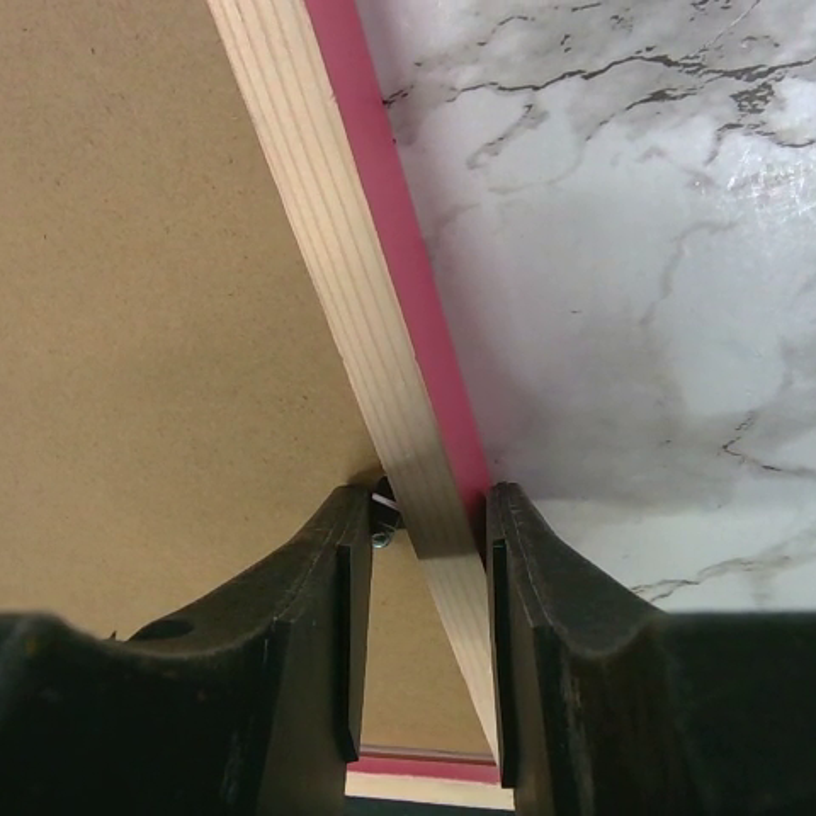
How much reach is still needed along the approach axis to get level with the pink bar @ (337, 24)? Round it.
3 centimeters

